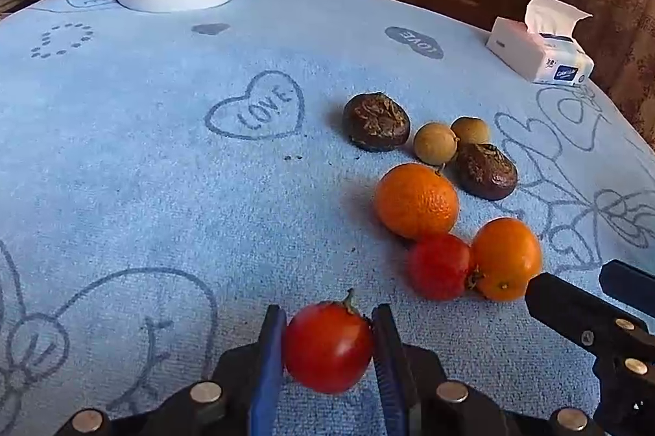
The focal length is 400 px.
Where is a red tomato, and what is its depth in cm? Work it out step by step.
Position in the image: (438, 262)
Opposite edges: (440, 234), (440, 300)
Size in pixels = 300 − 234 = 66 px
True size ≈ 2.8 cm
Depth = focal length × true size ÷ size in pixels = 400 × 2.8 ÷ 66 = 17.0 cm
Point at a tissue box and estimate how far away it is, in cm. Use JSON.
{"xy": [543, 57], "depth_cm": 38.1}
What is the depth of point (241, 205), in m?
0.182
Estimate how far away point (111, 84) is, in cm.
22.2
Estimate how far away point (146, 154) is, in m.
0.190
